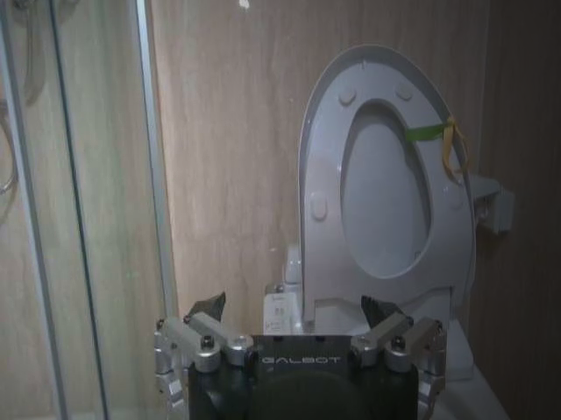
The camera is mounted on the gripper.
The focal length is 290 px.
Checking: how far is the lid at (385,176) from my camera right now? It's about 70.3 centimetres away.
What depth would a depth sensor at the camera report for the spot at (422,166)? Maybe 65.2 centimetres.
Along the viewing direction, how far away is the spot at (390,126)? Approximately 70.5 centimetres.
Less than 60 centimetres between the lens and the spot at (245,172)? No
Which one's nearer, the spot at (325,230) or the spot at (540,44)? Looks like the spot at (325,230).
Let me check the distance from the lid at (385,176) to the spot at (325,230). The distance is about 19.8 centimetres.
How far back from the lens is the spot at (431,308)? 68.1 centimetres from the camera.
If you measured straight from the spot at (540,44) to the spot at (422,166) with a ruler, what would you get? Around 49.7 centimetres, point to point.
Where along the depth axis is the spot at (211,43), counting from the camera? Looks like 94.4 centimetres.
